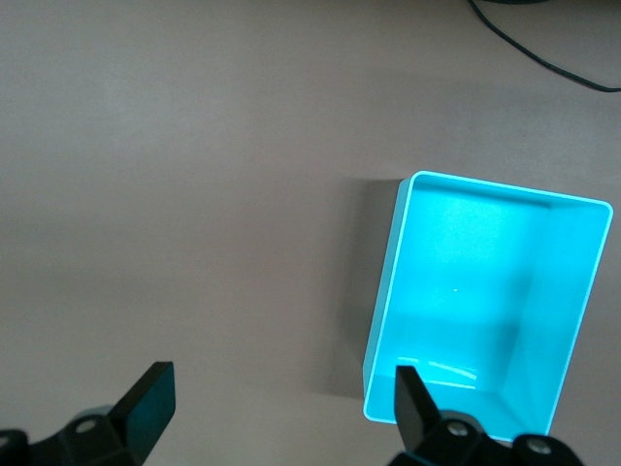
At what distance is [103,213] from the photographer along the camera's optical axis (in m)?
0.542

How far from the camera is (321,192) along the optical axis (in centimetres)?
53.4

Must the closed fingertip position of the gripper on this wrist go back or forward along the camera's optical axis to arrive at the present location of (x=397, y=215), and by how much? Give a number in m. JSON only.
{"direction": "forward", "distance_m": 0.326}

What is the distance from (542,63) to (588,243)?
0.249 m

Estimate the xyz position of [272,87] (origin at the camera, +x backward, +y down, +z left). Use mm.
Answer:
(-513, -201, 56)

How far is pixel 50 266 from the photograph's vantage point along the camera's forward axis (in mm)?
555

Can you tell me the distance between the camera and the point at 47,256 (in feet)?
1.814

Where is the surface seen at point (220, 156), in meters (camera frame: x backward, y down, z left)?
(-0.528, -0.109, 0.130)

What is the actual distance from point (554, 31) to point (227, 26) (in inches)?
17.24

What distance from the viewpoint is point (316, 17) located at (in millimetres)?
498

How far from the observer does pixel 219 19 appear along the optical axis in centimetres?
50.0

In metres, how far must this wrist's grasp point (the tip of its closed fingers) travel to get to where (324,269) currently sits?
0.388

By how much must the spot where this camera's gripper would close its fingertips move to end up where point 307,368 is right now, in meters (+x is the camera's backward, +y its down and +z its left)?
(-0.412, 0.146, -0.002)

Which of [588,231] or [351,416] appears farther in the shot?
[351,416]

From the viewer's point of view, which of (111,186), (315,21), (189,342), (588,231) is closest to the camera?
(588,231)

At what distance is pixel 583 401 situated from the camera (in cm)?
57.8

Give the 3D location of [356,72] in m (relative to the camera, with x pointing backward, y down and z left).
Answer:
(-0.508, -0.220, -0.059)

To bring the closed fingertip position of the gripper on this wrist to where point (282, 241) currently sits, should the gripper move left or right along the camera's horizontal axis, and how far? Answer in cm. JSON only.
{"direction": "left", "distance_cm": 3.3}

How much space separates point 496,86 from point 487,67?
29mm

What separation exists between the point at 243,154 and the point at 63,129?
25.6 cm

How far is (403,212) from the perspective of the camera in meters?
0.420

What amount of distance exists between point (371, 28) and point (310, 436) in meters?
0.610

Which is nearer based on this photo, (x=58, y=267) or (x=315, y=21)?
(x=315, y=21)

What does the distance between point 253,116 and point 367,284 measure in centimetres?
28.9

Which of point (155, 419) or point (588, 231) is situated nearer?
point (155, 419)

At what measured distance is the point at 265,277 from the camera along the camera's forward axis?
55.4cm

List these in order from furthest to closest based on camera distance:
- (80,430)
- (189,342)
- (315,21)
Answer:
(189,342)
(315,21)
(80,430)
